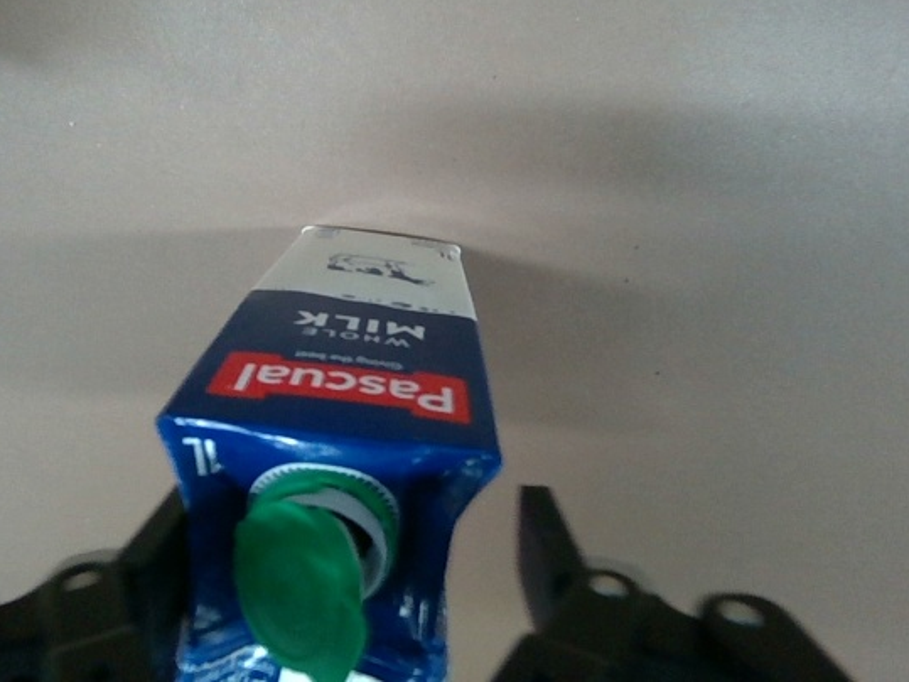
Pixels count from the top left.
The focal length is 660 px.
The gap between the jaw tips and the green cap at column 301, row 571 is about 4.6 cm.
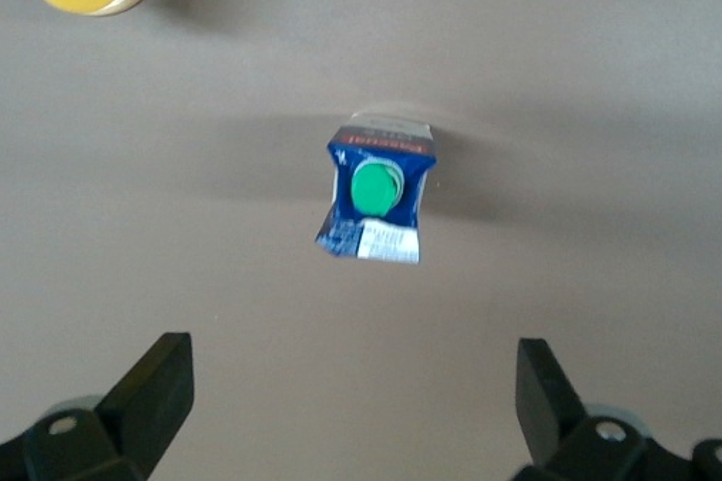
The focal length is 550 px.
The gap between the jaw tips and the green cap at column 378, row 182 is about 18.6 cm.
